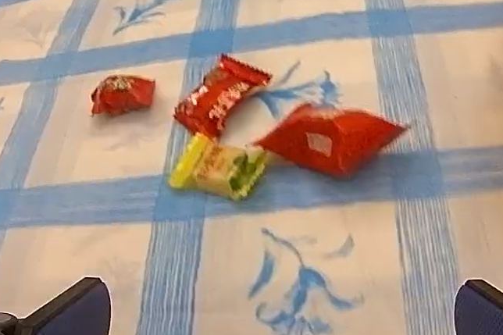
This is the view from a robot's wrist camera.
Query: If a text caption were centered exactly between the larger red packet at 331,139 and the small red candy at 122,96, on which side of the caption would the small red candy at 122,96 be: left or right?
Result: Left
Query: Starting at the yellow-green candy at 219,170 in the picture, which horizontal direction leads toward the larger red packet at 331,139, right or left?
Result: Right
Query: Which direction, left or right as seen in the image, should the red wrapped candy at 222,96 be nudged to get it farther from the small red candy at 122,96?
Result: Right
